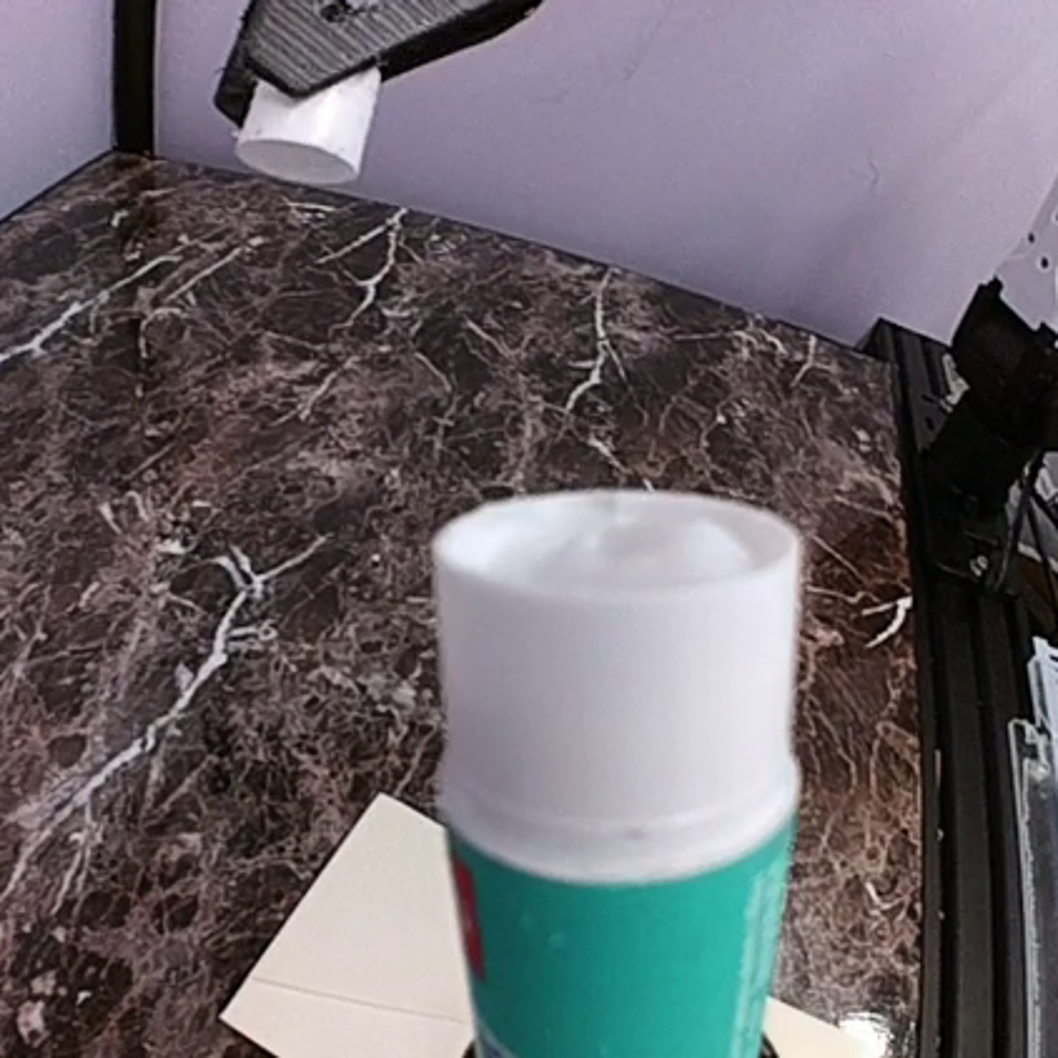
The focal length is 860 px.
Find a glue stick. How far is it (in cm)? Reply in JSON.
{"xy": [615, 625], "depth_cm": 4.0}
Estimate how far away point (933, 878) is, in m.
0.361
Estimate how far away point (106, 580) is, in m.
0.354
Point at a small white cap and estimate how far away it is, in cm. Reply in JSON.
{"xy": [309, 139], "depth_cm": 13.2}
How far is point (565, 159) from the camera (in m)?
0.651
